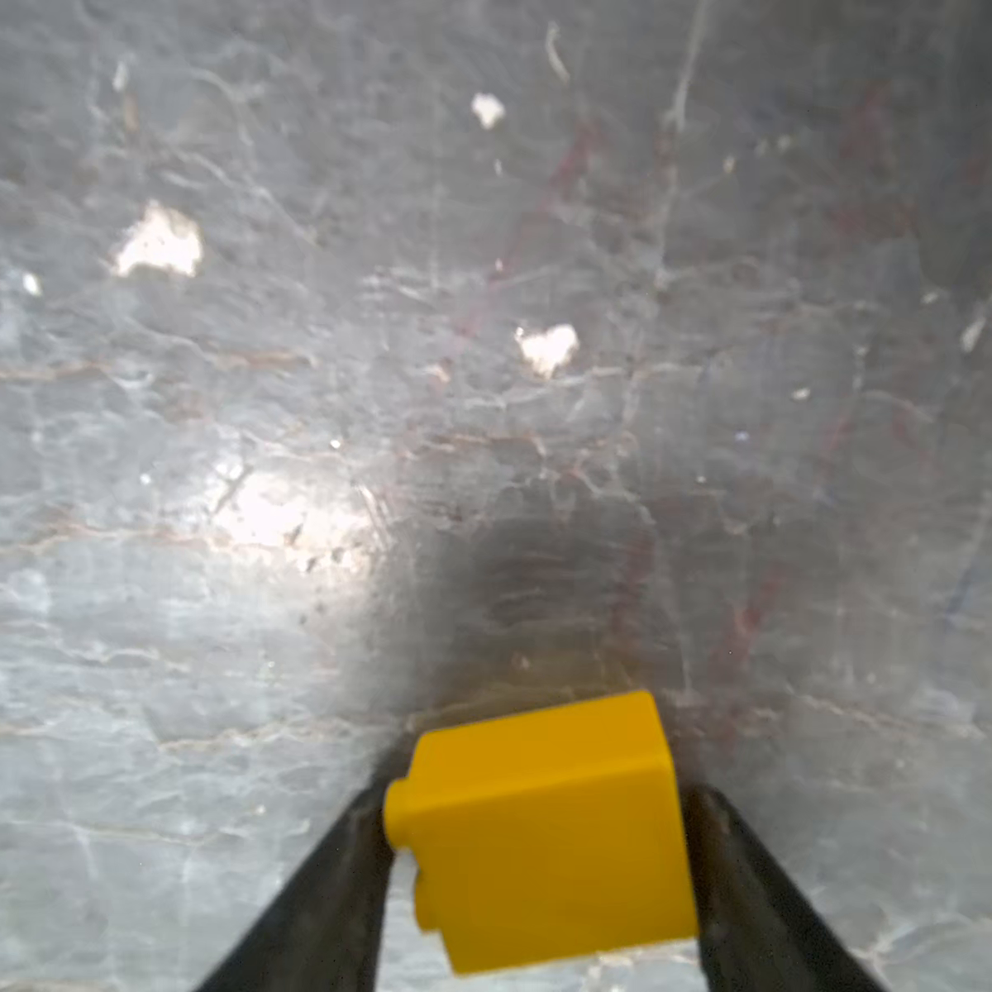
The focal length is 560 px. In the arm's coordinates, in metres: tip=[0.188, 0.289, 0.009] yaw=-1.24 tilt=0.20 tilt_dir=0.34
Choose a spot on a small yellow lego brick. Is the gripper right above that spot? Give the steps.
Small yellow lego brick: at (533, 811)
Spot straight below the gripper: (548, 813)
Offset right in the picture ≈ -0.002 m
Offset up in the picture ≈ 0.012 m
Picture right, in the arm's axes = (cos(yaw), sin(yaw)) = (cos(-1.24), sin(-1.24)) = (0.325, -0.946)
Picture up, in the arm's axes = (-sin(yaw), cos(yaw)) = (0.946, 0.325)
Move = offset right · picture right + offset up · picture up = -0.002 · (0.325, -0.946) + 0.012 · (0.946, 0.325) = (0.011, 0.006) m
Target = tip + move = (0.188, 0.289) + (0.011, 0.006) = (0.199, 0.295) m
Length of the move = √(0.011² + 0.006²) = 0.013 m
Lined up (within 0.02 m)? 0.013 < 0.02, so yes
